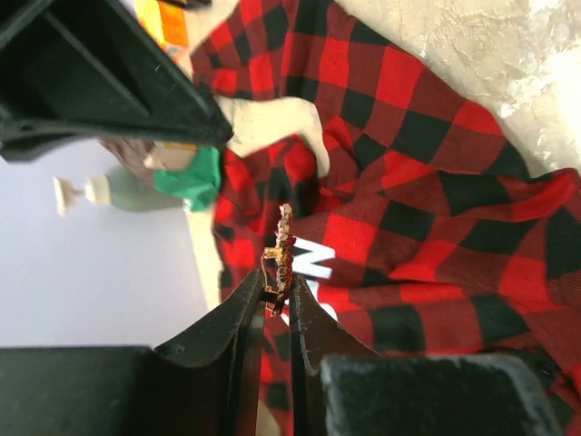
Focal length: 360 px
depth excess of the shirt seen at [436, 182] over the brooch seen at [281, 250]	12.4 centimetres
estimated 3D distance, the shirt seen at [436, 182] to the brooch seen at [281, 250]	16.8 centimetres
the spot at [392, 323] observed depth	26.2 centimetres
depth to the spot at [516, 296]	18.1 centimetres
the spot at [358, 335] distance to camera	27.2 centimetres
